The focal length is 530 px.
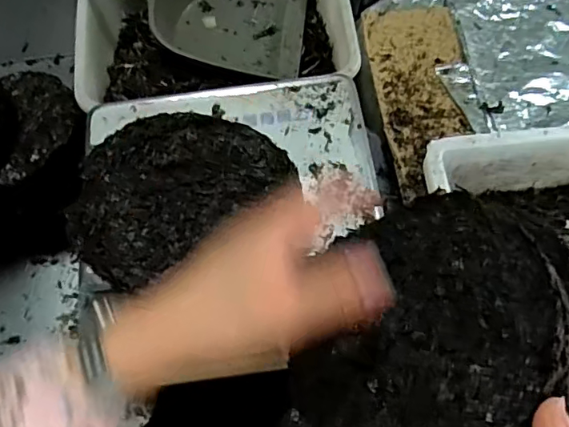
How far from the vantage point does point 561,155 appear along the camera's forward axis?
2.006 ft

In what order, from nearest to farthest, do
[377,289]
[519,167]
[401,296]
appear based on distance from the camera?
1. [377,289]
2. [401,296]
3. [519,167]

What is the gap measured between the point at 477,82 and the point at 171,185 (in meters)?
0.481

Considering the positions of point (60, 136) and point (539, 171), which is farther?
point (60, 136)

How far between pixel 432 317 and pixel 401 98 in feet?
1.525

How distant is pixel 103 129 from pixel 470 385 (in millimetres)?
496

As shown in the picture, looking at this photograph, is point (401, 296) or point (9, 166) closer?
point (401, 296)

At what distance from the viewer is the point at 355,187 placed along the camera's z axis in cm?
57.9

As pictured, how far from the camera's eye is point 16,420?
0.260 meters

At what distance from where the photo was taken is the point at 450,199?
16.02 inches

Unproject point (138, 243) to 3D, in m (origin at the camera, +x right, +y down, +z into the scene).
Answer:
(-0.143, 0.029, 0.514)

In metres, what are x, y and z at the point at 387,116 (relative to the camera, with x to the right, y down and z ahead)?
(0.146, -0.137, 0.739)

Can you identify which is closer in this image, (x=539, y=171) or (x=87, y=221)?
(x=87, y=221)

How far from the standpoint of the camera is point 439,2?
829 millimetres

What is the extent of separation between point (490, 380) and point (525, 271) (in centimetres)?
7.6

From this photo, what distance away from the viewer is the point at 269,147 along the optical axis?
1.804ft

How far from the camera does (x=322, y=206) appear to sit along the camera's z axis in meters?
0.573

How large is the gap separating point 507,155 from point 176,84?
46.4cm

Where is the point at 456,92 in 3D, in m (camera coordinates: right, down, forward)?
(0.248, -0.175, 0.752)

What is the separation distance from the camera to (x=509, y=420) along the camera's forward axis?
0.297 meters

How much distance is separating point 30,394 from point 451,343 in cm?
24.6

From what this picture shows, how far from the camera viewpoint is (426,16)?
2.679ft

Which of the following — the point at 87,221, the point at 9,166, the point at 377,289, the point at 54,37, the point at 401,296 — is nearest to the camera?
the point at 377,289
